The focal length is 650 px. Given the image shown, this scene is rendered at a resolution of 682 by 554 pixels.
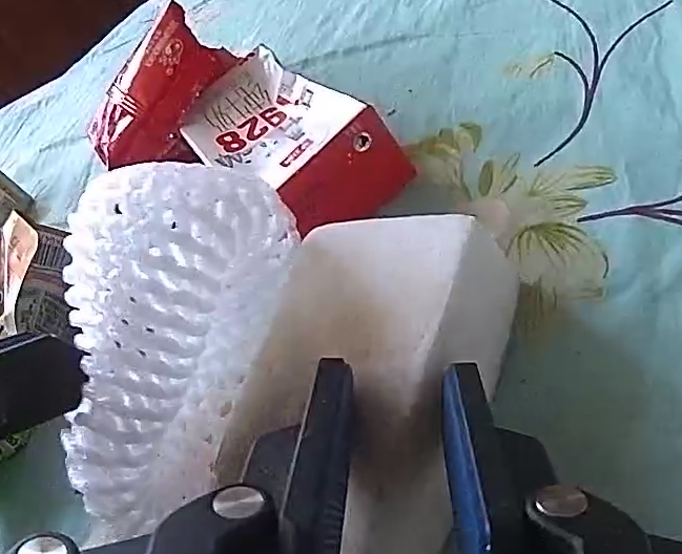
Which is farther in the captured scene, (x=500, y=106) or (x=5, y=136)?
(x=5, y=136)

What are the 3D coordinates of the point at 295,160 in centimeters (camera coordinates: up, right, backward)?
(3.3, -1.3, -18.1)

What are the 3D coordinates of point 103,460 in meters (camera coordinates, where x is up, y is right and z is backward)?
(-0.042, -0.054, -0.135)

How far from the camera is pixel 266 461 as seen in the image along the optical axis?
0.315ft

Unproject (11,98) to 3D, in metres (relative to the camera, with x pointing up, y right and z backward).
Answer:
(0.381, -0.747, -1.276)

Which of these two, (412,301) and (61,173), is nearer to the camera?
(412,301)

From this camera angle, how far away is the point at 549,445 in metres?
0.130

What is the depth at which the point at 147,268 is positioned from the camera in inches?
5.62

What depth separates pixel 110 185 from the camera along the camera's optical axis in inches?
6.03

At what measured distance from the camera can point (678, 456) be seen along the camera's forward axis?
114 millimetres

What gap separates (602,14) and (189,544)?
8.02 inches

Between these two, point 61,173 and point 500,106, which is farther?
point 61,173

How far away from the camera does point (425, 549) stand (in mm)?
121

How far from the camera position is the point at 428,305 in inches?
4.93

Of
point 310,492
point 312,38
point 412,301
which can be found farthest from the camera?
point 312,38

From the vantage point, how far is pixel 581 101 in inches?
7.06

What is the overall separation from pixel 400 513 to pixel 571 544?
0.048m

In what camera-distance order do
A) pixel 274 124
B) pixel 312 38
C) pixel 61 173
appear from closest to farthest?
pixel 274 124
pixel 312 38
pixel 61 173

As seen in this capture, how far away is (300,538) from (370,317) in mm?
60

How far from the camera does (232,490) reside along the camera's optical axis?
0.085 meters

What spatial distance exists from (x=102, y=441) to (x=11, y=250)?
117 mm

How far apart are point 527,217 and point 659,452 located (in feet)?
0.242

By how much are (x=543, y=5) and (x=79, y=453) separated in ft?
0.684
